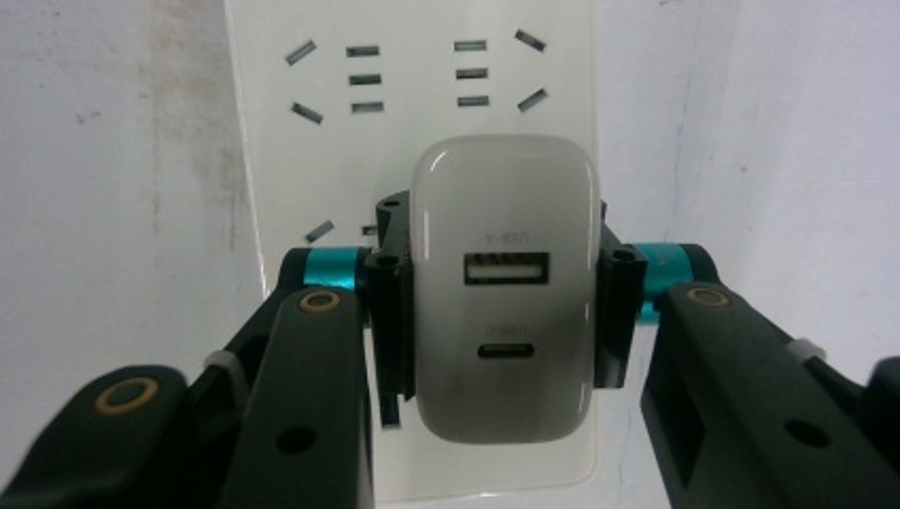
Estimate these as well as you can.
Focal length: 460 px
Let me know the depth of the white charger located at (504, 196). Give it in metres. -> It's about 0.062 metres away.
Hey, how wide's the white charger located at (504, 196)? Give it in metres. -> About 0.026 metres.
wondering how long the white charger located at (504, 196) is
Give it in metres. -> I'd say 0.046 metres.
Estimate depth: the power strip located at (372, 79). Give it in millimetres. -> I'd estimate 109 millimetres.
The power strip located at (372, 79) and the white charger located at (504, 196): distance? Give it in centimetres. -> Straight line: 6.2 centimetres.
